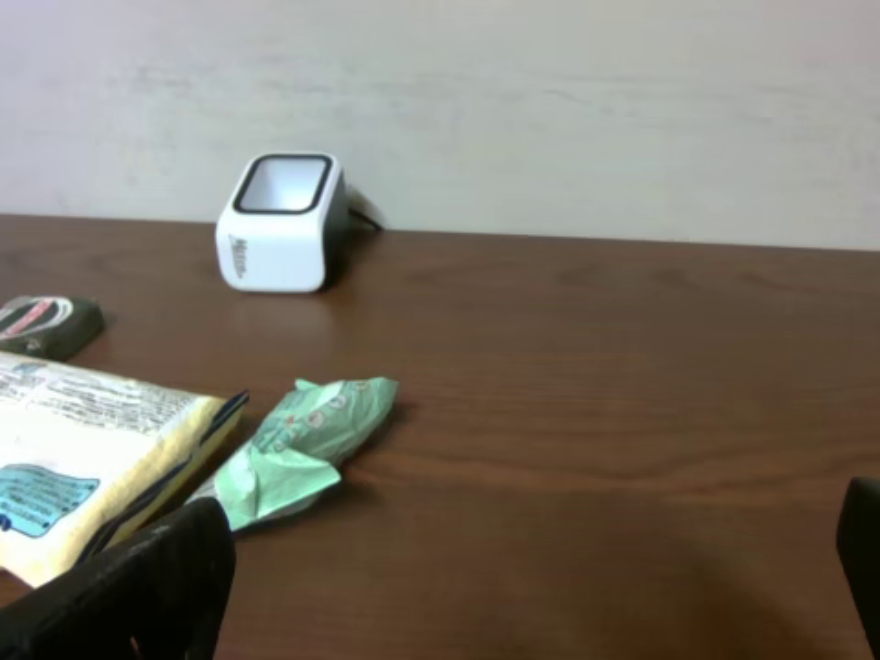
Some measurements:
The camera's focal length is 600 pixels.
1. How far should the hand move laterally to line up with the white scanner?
Best guess: 190 millimeters to the left.
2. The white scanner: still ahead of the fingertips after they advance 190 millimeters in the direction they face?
Yes
